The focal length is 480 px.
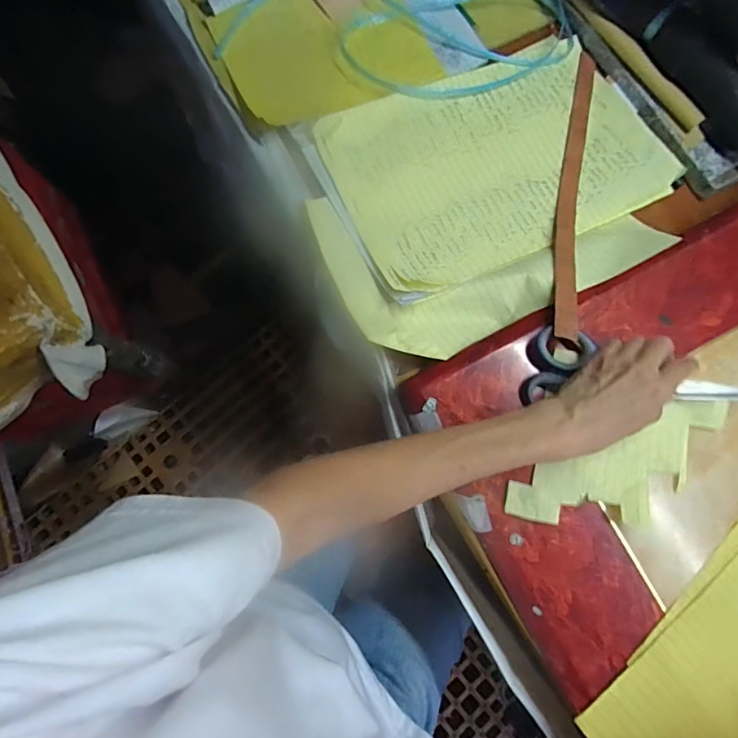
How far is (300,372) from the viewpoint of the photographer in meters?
1.11

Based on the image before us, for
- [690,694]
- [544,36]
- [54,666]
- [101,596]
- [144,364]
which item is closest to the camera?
[54,666]

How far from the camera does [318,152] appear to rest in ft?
1.65

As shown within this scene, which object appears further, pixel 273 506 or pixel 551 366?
pixel 551 366

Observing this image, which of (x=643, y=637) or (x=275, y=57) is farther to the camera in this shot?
(x=275, y=57)

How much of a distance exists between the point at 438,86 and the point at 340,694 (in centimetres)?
58.9

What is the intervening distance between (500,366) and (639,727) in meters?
0.31

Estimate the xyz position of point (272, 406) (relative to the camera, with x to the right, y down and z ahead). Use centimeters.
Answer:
(-22.2, 8.7, 110.8)

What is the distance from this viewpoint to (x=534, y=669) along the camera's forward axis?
45.6cm

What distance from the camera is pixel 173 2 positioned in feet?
1.73

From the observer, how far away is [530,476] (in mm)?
422

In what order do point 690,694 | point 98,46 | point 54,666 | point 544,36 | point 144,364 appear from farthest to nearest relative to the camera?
point 98,46
point 144,364
point 544,36
point 690,694
point 54,666

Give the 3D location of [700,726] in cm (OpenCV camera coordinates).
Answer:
(26.5, 28.6, 38.6)

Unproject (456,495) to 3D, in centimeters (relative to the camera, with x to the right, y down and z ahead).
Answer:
(7.8, 11.3, 42.9)

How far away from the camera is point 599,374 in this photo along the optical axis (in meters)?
0.39

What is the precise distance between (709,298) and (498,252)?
7.92 inches

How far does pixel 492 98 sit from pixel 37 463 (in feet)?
3.83

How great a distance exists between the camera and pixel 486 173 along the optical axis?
51.6cm

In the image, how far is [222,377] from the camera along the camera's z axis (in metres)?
1.12

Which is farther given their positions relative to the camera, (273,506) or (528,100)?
(528,100)

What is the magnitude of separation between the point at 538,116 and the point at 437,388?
336 millimetres

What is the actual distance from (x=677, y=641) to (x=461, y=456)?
0.25 m

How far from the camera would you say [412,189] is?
0.51m
